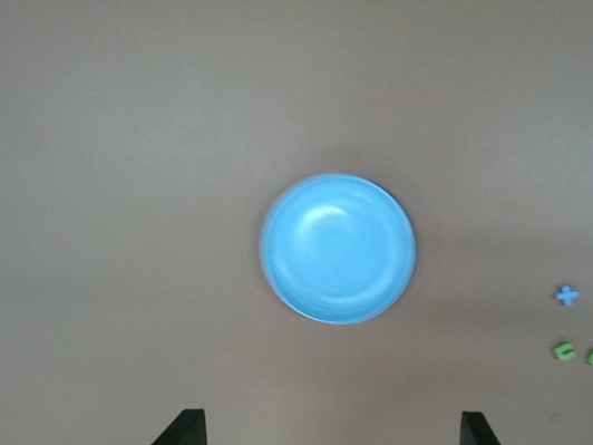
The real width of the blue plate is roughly 0.20 m.
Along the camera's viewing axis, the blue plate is 0.59 m out.
